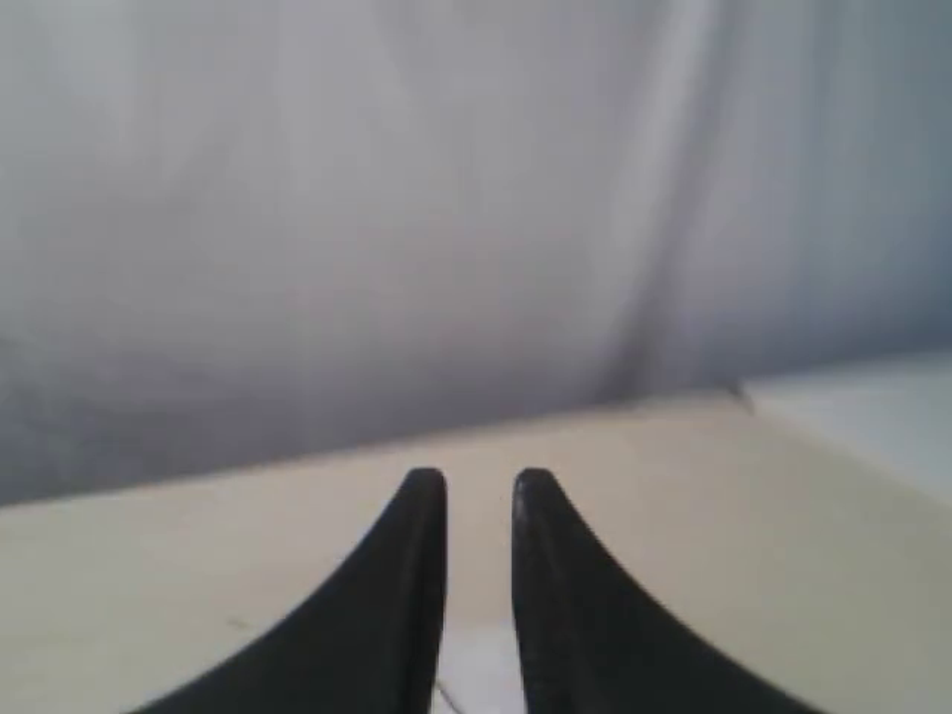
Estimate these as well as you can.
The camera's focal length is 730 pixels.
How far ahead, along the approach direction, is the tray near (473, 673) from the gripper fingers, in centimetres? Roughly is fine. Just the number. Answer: 28
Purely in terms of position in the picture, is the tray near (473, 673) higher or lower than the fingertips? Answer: lower
